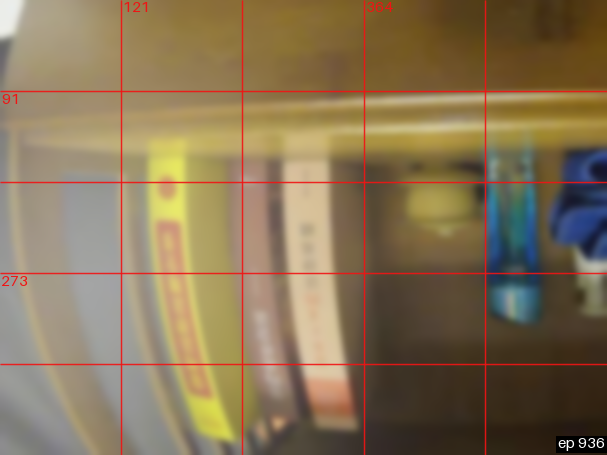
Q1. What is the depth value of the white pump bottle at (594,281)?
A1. The camera is 44.9 cm from the white pump bottle at (594,281).

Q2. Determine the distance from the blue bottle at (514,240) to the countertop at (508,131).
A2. Best guess: 31.5 cm.

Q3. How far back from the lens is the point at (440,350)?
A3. Its depth is about 56.7 cm.

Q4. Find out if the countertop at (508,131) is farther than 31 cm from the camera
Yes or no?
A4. no

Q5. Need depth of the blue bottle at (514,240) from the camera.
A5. Roughly 45.5 cm from the viewpoint.

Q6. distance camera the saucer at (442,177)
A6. 45.1 cm or so.

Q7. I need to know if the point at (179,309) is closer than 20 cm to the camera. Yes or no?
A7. no

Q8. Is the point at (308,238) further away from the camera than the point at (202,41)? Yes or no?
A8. yes

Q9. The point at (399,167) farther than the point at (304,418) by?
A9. Depth difference is 7.1 cm.

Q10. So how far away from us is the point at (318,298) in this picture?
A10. Roughly 42.1 cm.

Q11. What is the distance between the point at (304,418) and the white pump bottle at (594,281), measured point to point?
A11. About 34.1 cm apart.

